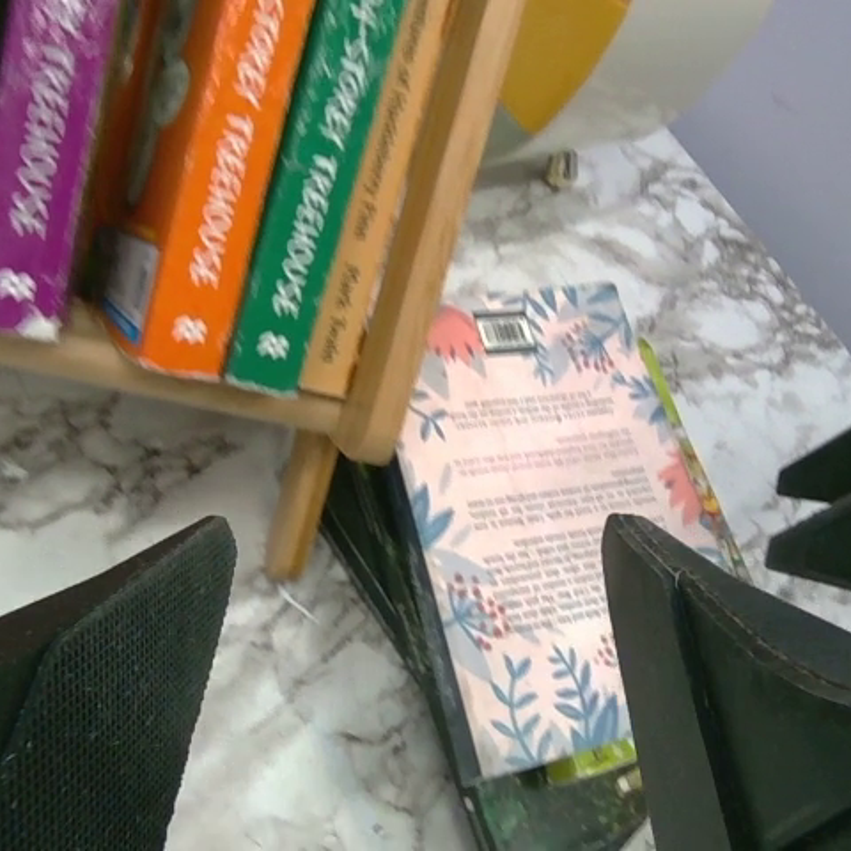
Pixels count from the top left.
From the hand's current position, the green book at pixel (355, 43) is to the left.
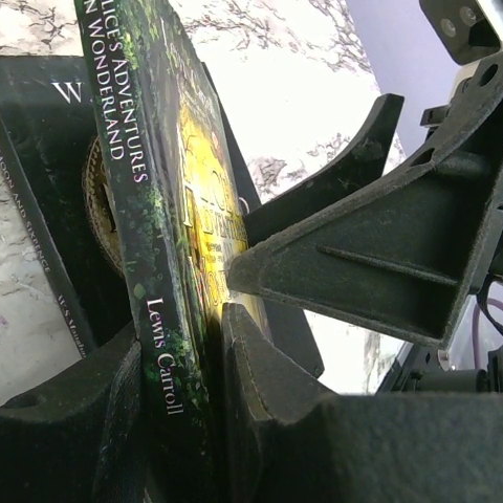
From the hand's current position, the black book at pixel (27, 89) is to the left.
